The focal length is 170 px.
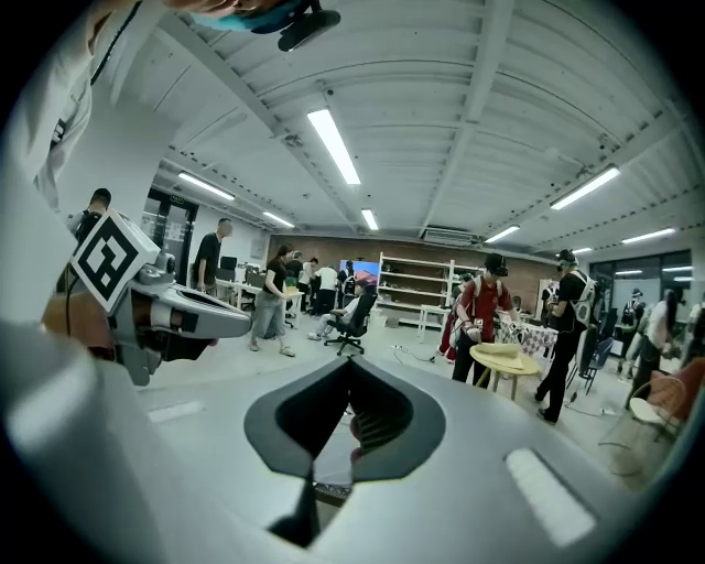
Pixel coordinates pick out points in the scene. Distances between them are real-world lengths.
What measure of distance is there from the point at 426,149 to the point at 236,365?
371.7 cm

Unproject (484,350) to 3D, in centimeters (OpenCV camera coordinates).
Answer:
(101.3, 58.5, 104.0)

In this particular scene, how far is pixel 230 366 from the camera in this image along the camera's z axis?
5.347 feet

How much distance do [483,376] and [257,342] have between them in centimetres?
304.9

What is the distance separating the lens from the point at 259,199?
3796 millimetres

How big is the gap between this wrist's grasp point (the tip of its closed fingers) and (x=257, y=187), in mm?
4441

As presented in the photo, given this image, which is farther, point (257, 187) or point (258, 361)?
point (257, 187)

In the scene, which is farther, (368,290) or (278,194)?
(278,194)

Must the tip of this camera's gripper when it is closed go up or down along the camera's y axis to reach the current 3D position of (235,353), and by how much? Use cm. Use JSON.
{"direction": "down", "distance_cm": 104.2}

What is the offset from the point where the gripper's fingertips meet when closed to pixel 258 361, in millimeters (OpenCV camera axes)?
(-1278, 1090, 1780)

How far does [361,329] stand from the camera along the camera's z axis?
253.3cm

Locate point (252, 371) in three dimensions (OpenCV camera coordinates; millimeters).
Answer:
(-1235, 1159, 1662)

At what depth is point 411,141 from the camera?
1.69 m

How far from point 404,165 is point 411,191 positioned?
788 millimetres

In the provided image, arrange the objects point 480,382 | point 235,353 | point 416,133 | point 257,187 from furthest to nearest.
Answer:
point 257,187 > point 235,353 > point 416,133 > point 480,382

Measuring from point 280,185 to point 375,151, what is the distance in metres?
2.27

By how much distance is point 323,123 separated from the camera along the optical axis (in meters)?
1.15

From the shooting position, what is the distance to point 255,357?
1973mm

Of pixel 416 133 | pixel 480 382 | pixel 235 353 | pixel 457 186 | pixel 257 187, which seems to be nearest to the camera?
pixel 480 382

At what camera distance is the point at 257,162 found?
2303mm

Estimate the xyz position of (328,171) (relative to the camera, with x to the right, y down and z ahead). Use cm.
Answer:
(-45.5, -184.7, 261.5)

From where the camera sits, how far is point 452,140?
1.49m

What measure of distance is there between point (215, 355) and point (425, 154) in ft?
13.01

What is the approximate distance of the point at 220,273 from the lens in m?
3.21

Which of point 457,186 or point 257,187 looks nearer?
point 457,186

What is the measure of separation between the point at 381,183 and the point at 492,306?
2673 mm

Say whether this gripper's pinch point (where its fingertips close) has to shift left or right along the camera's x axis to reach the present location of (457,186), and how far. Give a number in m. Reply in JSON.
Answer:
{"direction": "right", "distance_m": 1.805}
